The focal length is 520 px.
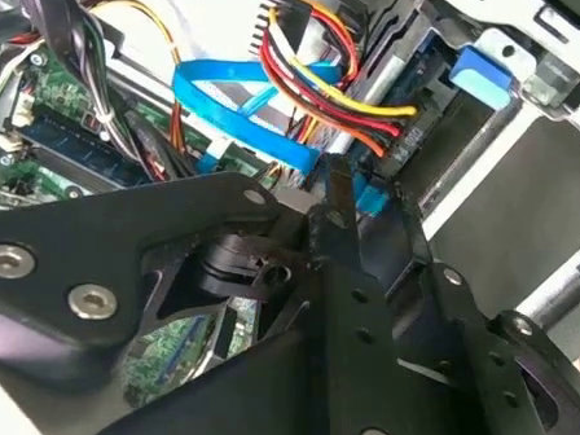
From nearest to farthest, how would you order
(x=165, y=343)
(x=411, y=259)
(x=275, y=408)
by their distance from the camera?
(x=275, y=408) → (x=411, y=259) → (x=165, y=343)

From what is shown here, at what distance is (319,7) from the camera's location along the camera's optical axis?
173 millimetres

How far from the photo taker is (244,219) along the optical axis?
105 mm

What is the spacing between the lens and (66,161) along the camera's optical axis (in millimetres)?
300

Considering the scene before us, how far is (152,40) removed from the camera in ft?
0.954

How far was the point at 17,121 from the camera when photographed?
0.957 ft

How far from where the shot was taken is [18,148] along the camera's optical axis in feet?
1.010

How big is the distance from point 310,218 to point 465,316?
0.039m

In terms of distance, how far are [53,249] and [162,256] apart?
1.8 centimetres

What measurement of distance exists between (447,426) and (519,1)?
0.310ft

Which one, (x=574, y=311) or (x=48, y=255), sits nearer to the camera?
(x=48, y=255)

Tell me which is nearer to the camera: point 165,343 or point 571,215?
point 571,215

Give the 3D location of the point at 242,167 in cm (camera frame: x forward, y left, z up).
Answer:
(31.3, 2.8, 3.0)

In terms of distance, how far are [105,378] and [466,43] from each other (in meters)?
0.117

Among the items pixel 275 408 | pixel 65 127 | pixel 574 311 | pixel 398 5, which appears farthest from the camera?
pixel 65 127

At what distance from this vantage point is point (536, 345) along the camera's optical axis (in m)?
0.108

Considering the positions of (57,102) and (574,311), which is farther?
(57,102)

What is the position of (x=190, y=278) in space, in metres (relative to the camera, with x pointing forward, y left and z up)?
(0.104, 0.020, -0.012)

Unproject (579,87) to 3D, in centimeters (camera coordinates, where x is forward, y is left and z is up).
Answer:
(13.7, -8.0, 3.6)

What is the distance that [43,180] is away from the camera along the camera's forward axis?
335 millimetres

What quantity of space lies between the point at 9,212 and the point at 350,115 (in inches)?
3.82

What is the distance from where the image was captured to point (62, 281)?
7.0 cm
